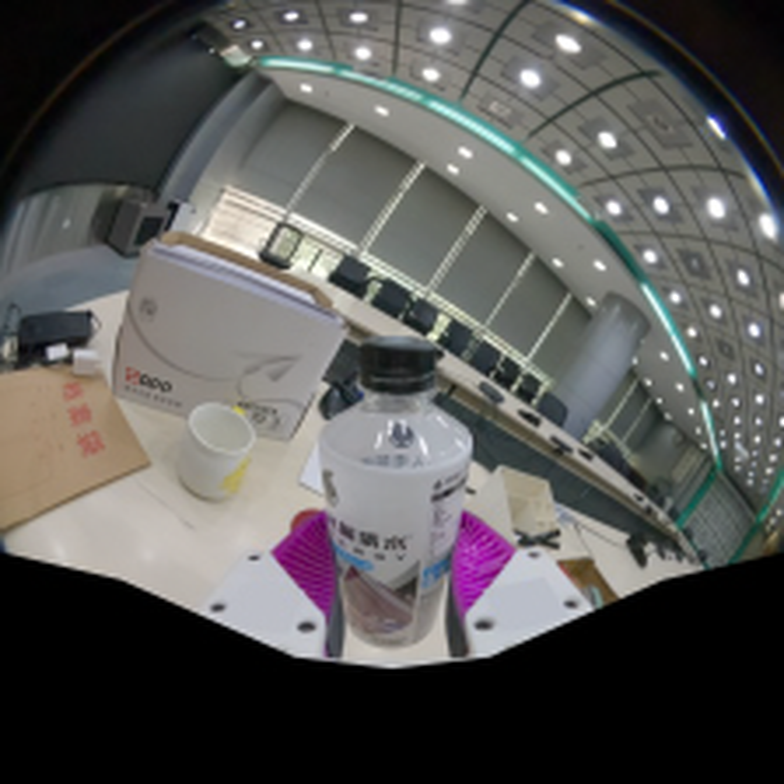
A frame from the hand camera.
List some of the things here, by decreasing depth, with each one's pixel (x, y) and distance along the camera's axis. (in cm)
- black office chair: [526, 390]; 600.6 cm
- black office chair: [505, 372]; 579.6 cm
- black office chair: [484, 358]; 531.9 cm
- black office chair: [453, 337]; 510.2 cm
- black office chair: [421, 316]; 492.5 cm
- black office chair: [390, 295]; 458.1 cm
- black office chair: [348, 274]; 432.7 cm
- black office chair: [554, 411]; 346.2 cm
- black office chair: [607, 449]; 342.8 cm
- beige open box: [512, 498]; 59.7 cm
- white cardboard box: [201, 320]; 31.4 cm
- white cup: [215, 449]; 27.0 cm

